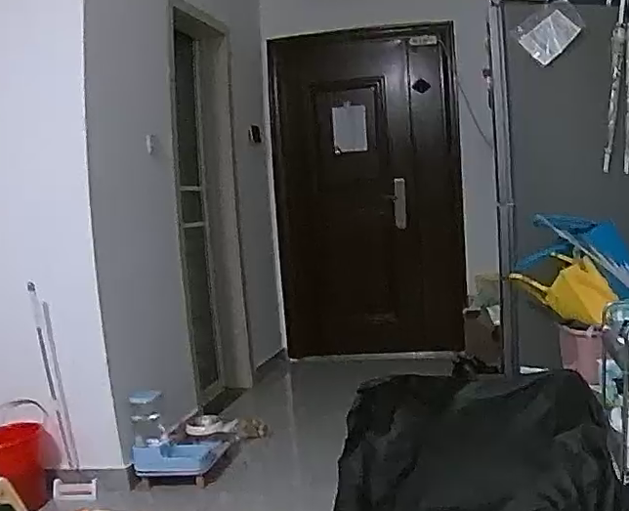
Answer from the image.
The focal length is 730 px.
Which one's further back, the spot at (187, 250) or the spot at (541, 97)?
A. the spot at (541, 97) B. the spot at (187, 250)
B

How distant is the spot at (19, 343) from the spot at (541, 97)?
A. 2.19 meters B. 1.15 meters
A

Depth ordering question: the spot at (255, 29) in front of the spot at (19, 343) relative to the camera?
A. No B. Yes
A

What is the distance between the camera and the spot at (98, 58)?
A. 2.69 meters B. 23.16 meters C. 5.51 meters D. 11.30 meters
A

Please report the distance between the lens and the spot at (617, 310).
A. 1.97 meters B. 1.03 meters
A

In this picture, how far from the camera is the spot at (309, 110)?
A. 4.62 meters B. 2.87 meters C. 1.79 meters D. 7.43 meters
A

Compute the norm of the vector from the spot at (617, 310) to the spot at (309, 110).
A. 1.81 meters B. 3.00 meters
B

